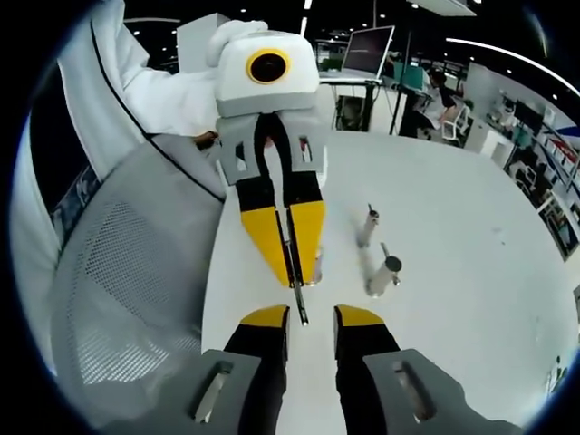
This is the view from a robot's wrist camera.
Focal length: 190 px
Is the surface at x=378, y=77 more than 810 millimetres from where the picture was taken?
No
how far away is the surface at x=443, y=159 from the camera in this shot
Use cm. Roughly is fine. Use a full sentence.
In camera coordinates, the surface at x=443, y=159 has a depth of 49 centimetres.
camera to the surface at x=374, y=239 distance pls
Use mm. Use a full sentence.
The camera sees the surface at x=374, y=239 at a depth of 272 millimetres.
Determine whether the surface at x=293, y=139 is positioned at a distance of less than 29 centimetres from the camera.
Yes
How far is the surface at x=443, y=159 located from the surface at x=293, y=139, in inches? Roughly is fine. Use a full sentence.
The distance separating the surface at x=443, y=159 and the surface at x=293, y=139 is roughly 24 inches.
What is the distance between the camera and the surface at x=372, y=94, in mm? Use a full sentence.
The distance from the camera to the surface at x=372, y=94 is 696 millimetres.
